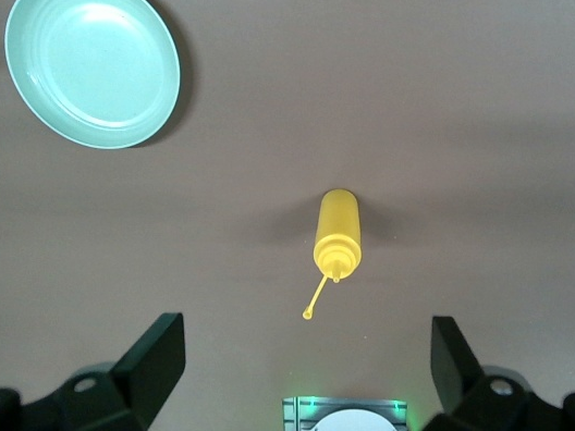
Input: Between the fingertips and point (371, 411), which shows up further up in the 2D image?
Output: the fingertips
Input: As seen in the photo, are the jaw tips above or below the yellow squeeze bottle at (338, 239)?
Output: below
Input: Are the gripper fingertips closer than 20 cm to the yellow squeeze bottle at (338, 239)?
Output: no
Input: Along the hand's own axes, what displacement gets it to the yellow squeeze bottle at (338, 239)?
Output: right: 1.2 cm; down: 3.6 cm; forward: 24.7 cm
